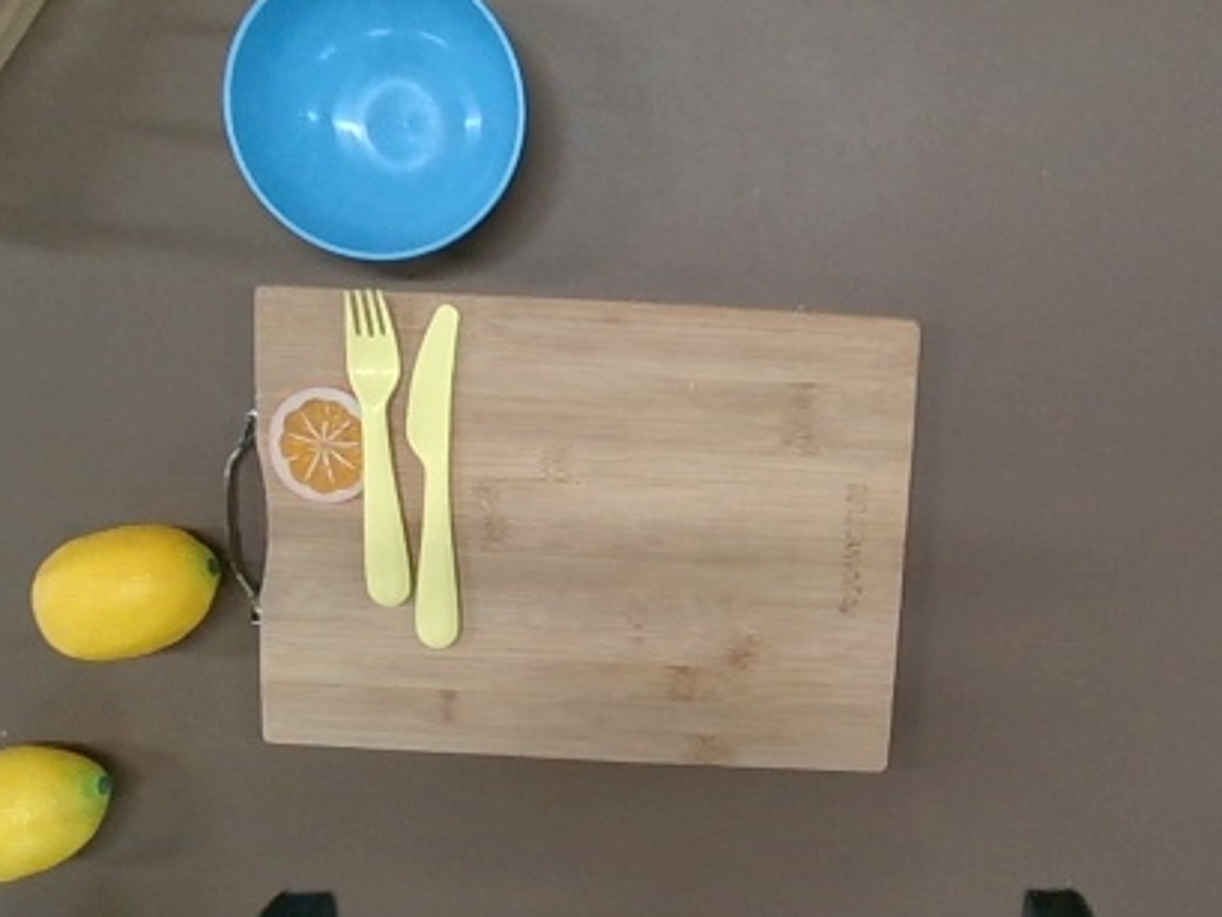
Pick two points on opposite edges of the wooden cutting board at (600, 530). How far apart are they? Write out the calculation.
Actual size ~ 32.6 cm
Edge pixels: (266, 513), (905, 547)
Apparent size = sqrt((905 - 266)**2 + (547 - 513)**2) = 640 px
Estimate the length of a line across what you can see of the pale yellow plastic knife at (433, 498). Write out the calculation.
Actual size ~ 16.6 cm
Edge pixels: (433, 321), (433, 646)
Apparent size = 646 - 321 = 325 px
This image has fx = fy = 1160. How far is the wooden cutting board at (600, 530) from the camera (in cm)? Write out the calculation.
Depth = focal length * actual size / apparent size = 1160 * 32.6 / 640 = 59.1 cm
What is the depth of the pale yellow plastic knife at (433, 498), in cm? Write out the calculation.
Depth = focal length * actual size / apparent size = 1160 * 16.6 / 325 = 59.2 cm
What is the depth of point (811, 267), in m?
0.58
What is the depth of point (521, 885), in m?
0.63
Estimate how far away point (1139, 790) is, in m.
0.63
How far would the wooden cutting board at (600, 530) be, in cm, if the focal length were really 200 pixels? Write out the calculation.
Depth = focal length * actual size / apparent size = 200 * 32.6 / 640 = 10.2 cm
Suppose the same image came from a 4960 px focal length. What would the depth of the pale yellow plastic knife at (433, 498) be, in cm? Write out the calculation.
Depth = focal length * actual size / apparent size = 4960 * 16.6 / 325 = 253.3 cm
